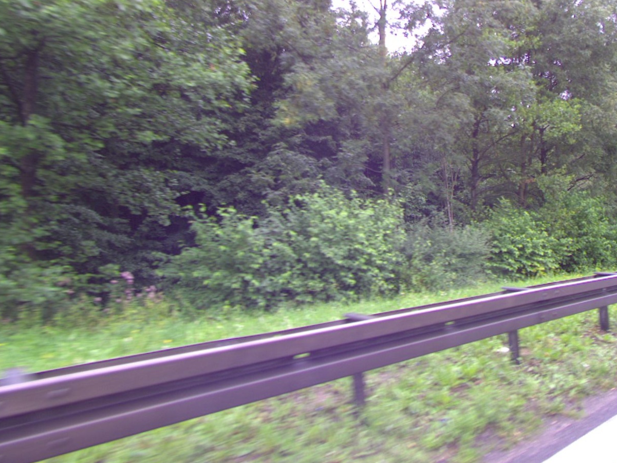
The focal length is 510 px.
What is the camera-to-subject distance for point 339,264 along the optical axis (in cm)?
1007

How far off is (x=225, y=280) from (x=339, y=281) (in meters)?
2.30

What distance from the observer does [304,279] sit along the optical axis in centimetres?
995

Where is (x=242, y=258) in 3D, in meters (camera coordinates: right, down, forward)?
(-1.21, 0.47, 9.55)

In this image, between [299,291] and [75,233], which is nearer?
[299,291]

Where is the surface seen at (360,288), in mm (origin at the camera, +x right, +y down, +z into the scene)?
(1092, 1137, 10562)

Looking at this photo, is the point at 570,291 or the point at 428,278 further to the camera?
the point at 428,278

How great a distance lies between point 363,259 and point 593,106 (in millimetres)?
9530

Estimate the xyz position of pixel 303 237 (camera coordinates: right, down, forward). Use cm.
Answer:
(-9, 11, 969)

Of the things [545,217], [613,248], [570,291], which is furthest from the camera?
[613,248]

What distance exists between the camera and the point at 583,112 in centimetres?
1510

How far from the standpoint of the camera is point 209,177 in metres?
24.0

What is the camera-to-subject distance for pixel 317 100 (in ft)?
34.8

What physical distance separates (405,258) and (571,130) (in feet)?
20.1

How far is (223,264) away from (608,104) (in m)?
12.5

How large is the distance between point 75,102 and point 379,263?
6.68m

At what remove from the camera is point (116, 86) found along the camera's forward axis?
865 cm

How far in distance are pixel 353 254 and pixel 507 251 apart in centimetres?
597

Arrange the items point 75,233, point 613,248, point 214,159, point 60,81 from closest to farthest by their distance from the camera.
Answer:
1. point 60,81
2. point 613,248
3. point 75,233
4. point 214,159

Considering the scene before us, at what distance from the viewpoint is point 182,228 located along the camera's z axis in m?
24.3

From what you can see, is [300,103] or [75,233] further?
[75,233]

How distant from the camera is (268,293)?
30.8 feet

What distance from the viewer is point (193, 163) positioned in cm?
2413
